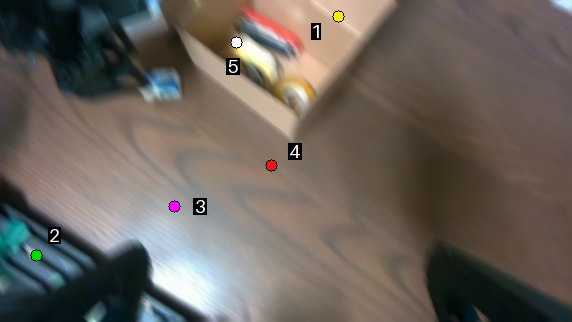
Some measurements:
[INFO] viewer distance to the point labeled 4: 41.8 cm.
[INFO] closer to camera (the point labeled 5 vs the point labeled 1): The point labeled 1.
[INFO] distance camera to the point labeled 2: 35.5 cm.
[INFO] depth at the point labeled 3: 39.7 cm.
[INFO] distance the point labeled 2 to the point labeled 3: 17.1 cm.
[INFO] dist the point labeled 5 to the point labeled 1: 16.8 cm.
